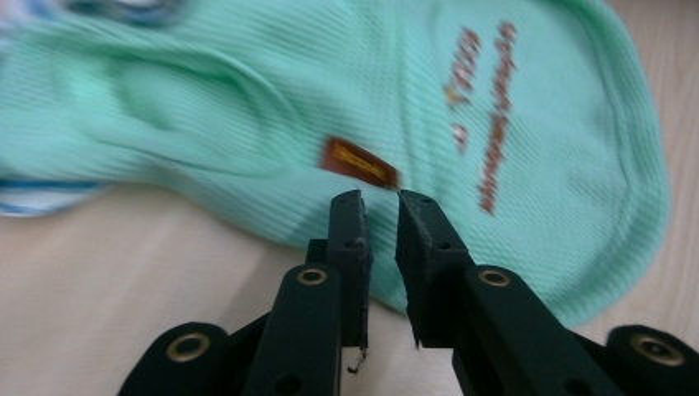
farther item, the point at <640, 75> vs the point at <309, 203>: The point at <640, 75>
the point at <112, 266> camera distance: 11.1 cm
lens-to-point at <488, 243> distance: 11.1 cm
nearer to lens (the point at <375, 301> / the point at <592, 47>): The point at <375, 301>
the point at <309, 203> → the point at <488, 243> length: 5.7 cm
the point at <175, 96> distance to camera: 11.3 cm
the point at <112, 266>–the point at <640, 75> distance: 21.7 cm
